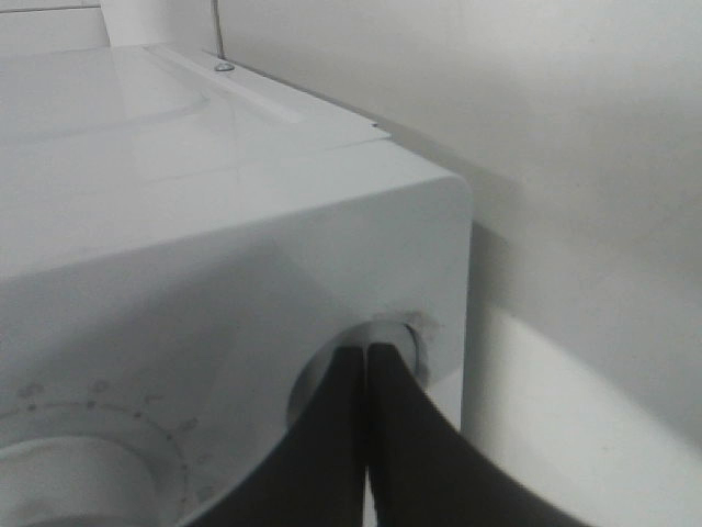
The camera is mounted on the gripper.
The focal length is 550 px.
[INFO] depth of the surface at (508,460): 6.0 inches.
[INFO] more distant: the surface at (218,125) or the surface at (91,41): The surface at (91,41).
[INFO] range offset the surface at (491,165) behind the surface at (669,383): 1.3 inches.
[INFO] the surface at (450,246) distance to camera: 4.6 inches.
